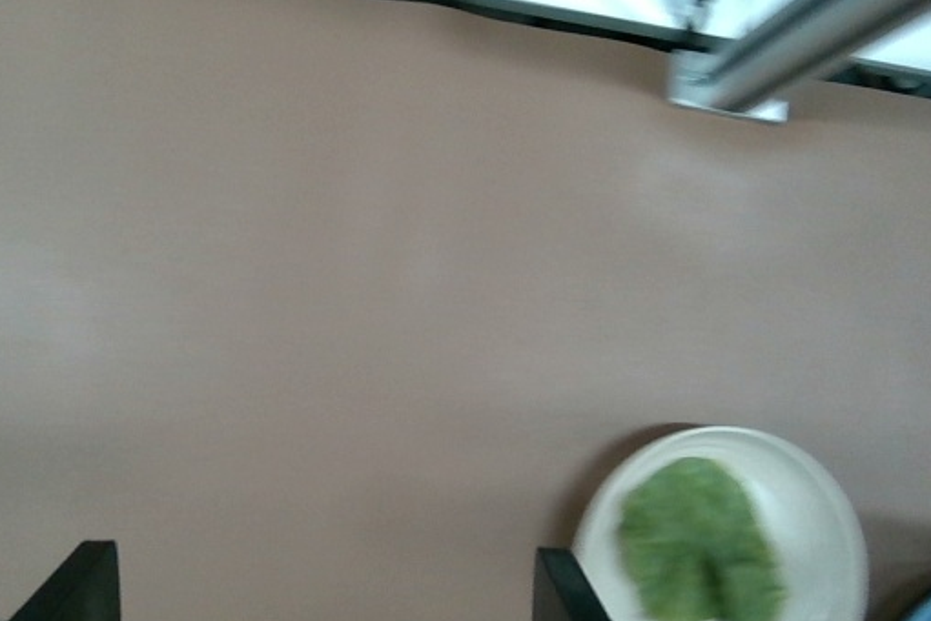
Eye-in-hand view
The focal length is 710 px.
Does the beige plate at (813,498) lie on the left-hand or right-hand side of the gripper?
Right, as far as I can tell.
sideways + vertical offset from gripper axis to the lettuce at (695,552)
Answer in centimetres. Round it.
The alignment correction needed for the lettuce at (695,552) in the gripper frame is 22 centimetres to the right and 12 centimetres down.
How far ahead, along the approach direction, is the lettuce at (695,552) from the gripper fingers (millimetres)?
It's 290 millimetres.
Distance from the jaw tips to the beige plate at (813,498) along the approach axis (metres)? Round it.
Roughly 0.30 metres.
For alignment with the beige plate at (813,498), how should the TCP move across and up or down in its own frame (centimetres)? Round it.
The gripper should go 31 centimetres to the right and 9 centimetres down.
